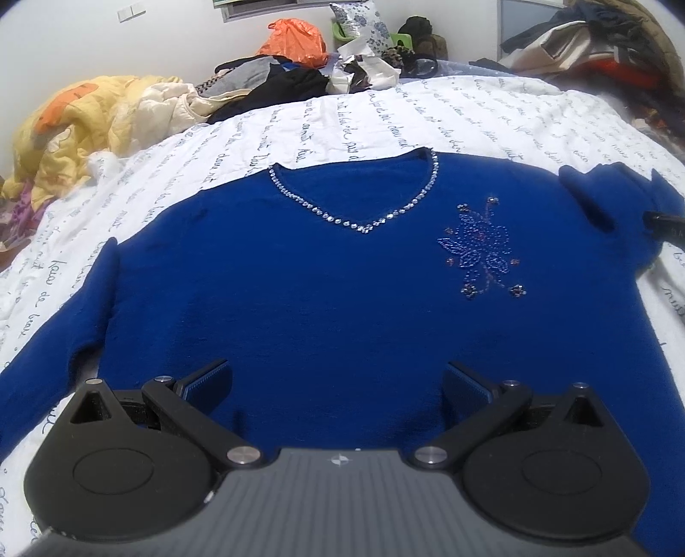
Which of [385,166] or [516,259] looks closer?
[516,259]

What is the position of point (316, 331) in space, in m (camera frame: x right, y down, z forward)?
(-0.013, 0.027, 0.187)

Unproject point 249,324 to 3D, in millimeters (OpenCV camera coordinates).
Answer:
(-56, 24, 196)

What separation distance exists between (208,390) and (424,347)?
0.11 m

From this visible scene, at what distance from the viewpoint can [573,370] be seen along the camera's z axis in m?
0.14

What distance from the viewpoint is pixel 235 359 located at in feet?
0.59

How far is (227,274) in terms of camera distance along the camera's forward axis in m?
0.23

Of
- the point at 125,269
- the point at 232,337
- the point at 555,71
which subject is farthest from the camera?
the point at 555,71

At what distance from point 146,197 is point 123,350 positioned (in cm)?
28.0

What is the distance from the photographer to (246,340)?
0.616ft

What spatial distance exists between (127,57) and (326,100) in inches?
68.09

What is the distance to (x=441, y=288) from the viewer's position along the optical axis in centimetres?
19.6

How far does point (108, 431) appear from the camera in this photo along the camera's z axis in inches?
2.18

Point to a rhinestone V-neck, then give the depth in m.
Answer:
(329, 219), 0.261 m

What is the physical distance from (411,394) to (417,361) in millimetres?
19

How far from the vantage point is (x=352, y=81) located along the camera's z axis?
669 millimetres

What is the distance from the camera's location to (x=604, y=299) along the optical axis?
0.17m

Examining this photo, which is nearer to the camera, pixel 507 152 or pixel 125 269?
pixel 125 269
